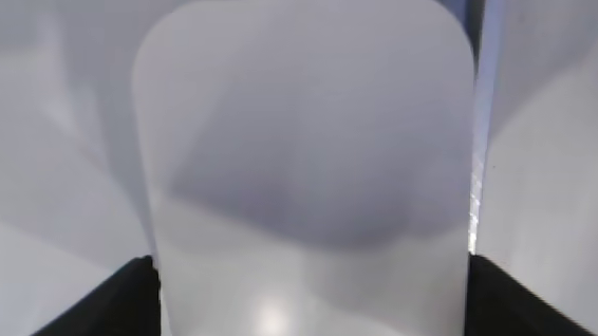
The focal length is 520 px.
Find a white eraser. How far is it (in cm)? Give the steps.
Position in the image: (307, 210)
Edge pixels: (152, 220), (467, 220)
Span in the image = 467 - 152 = 315 px
Physical span ≈ 6.0 cm
Depth = focal length · physical span / span in the image = 520 · 6.0 / 315 = 9.9 cm
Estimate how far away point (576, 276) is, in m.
0.161
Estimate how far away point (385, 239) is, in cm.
10.2
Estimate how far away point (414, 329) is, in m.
0.110
